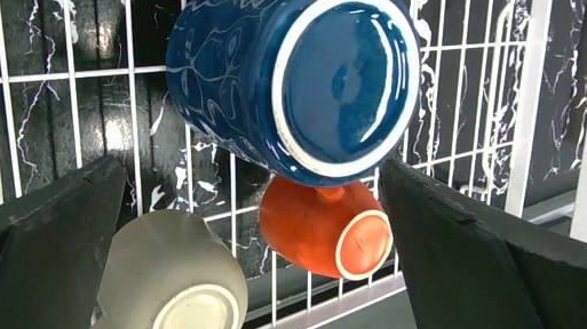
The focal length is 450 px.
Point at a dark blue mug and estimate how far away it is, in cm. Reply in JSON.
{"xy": [295, 70], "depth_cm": 15.3}
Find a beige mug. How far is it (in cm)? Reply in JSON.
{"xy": [173, 293], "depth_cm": 18.1}
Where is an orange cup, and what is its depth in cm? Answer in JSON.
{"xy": [333, 231], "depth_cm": 21.9}
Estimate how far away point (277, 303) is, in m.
0.335
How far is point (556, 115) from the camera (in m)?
0.481
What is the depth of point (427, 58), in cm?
36.8
